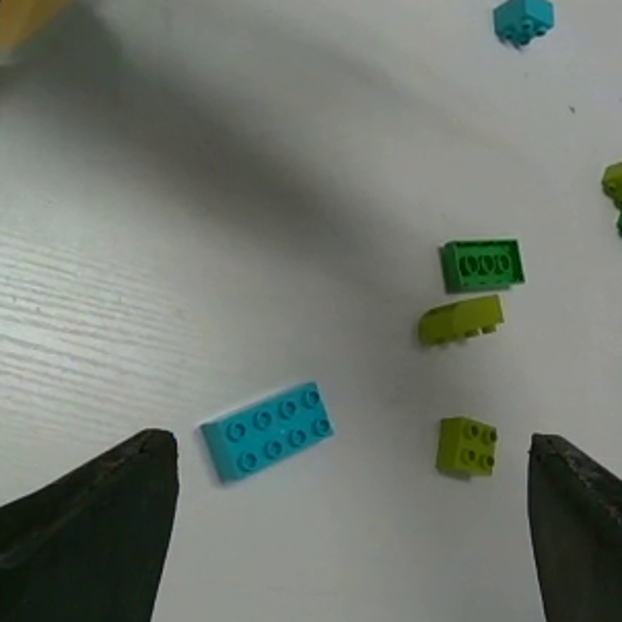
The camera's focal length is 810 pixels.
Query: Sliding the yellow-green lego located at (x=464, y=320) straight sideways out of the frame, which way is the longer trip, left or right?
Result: Left.
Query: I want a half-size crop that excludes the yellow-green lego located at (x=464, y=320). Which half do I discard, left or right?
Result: Right.
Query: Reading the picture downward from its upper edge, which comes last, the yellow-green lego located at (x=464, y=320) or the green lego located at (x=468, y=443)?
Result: The green lego.
